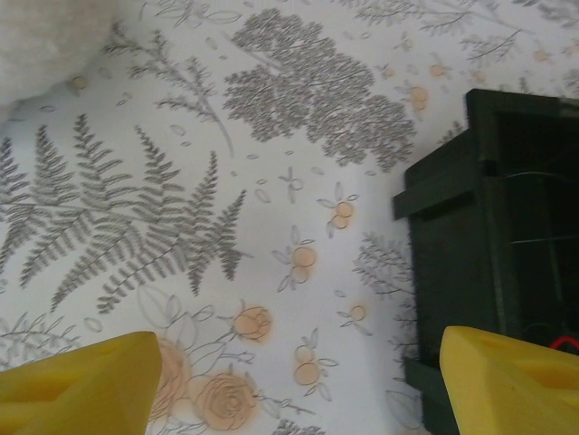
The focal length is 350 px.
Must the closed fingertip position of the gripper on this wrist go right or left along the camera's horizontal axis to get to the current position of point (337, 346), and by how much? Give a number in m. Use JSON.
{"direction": "right", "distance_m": 0.023}

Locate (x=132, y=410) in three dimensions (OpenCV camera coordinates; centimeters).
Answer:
(-3.7, 4.5, 8.1)

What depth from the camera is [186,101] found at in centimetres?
20.1

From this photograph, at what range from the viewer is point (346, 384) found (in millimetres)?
187

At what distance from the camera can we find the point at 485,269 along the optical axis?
0.433 ft

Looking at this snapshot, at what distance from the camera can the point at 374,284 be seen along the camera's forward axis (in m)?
0.200

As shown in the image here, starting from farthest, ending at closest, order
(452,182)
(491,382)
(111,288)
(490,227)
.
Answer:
(111,288)
(452,182)
(490,227)
(491,382)

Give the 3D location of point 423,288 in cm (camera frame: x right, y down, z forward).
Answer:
(7.1, 3.8, 19.0)

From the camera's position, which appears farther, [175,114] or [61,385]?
[175,114]

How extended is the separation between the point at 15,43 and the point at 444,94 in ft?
0.754

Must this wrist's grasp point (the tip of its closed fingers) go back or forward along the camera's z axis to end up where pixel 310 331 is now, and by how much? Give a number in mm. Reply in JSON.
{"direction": "forward", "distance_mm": 95}

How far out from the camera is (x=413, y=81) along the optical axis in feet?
0.762

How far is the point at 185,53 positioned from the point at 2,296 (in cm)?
15.9

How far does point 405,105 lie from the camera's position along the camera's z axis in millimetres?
227

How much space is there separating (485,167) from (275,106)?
122 millimetres

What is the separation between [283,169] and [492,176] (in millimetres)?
107

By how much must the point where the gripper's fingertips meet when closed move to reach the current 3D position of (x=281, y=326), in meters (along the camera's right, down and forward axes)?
(-0.008, 0.023, 0.093)

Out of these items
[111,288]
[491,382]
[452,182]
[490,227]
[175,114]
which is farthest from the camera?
[175,114]

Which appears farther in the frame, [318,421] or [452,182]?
[318,421]

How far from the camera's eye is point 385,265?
0.668 feet

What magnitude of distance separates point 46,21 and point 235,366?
167 mm

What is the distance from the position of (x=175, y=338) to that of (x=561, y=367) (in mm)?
157

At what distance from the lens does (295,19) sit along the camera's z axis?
22.5 centimetres

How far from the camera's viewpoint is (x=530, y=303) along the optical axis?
0.208m

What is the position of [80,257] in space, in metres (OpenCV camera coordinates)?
(-0.106, 0.020, 0.175)

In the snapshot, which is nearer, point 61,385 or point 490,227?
point 61,385

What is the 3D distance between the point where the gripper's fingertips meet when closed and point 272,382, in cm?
10.1
